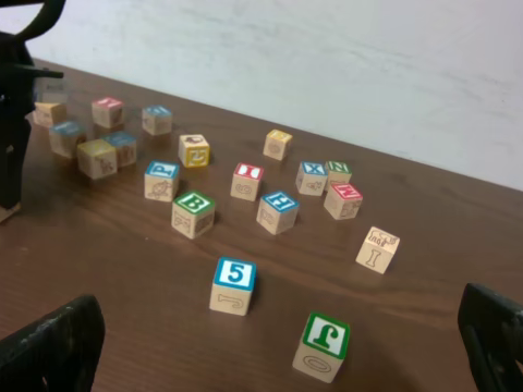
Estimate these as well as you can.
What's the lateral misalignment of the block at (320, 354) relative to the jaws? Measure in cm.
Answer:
right 3.2cm
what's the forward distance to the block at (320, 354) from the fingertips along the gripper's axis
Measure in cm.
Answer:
roughly 9.8cm
